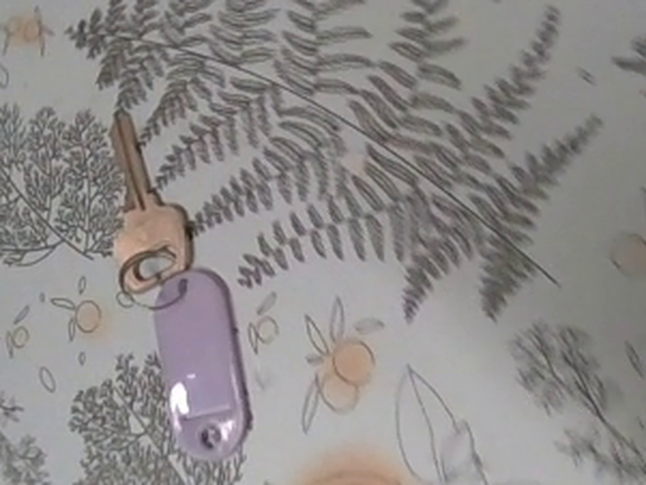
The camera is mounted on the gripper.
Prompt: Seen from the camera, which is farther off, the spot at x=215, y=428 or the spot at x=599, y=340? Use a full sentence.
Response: Between the spot at x=215, y=428 and the spot at x=599, y=340, the one lying at greater depth is the spot at x=215, y=428.

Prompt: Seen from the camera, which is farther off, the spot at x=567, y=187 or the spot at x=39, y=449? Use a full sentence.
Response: Between the spot at x=567, y=187 and the spot at x=39, y=449, the one lying at greater depth is the spot at x=39, y=449.

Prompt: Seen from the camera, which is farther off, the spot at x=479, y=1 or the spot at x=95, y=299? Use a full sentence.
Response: Between the spot at x=479, y=1 and the spot at x=95, y=299, the one lying at greater depth is the spot at x=95, y=299.

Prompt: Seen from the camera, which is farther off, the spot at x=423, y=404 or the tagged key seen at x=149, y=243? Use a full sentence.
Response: Between the spot at x=423, y=404 and the tagged key seen at x=149, y=243, the one lying at greater depth is the tagged key seen at x=149, y=243.

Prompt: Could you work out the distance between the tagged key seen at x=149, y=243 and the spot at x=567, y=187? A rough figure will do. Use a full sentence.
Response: The tagged key seen at x=149, y=243 and the spot at x=567, y=187 sit about 11 cm from each other.

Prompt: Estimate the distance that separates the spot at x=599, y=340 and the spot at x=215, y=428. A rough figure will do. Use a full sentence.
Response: The distance from the spot at x=599, y=340 to the spot at x=215, y=428 is 10 cm.

